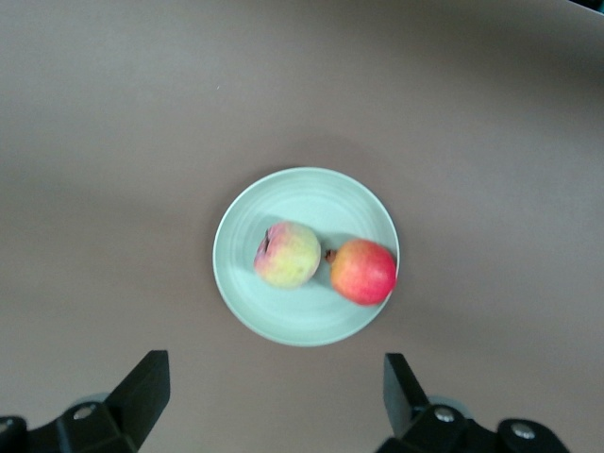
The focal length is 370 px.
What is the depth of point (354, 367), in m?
0.500
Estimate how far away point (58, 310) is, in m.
0.485
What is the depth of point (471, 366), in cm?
49.9
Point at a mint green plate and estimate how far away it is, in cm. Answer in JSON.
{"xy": [302, 321], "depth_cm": 47.5}
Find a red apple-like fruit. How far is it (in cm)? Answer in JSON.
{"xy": [363, 270], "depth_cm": 41.0}
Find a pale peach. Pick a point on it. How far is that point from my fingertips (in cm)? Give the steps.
Where the fingertips would meet: pixel (280, 360), depth ≈ 16.4 cm
Pale peach: pixel (288, 255), depth ≈ 39.4 cm
Forward = object depth − fingertip depth = 39.4 − 16.4 = 23.0 cm
Right of the fingertips ≈ -0.6 cm
Down from the fingertips ≈ -3.0 cm
Total distance = √(forward² + right² + down²) = √(23.0² + (-0.6)² + (-3.0)²) = 23.2 cm
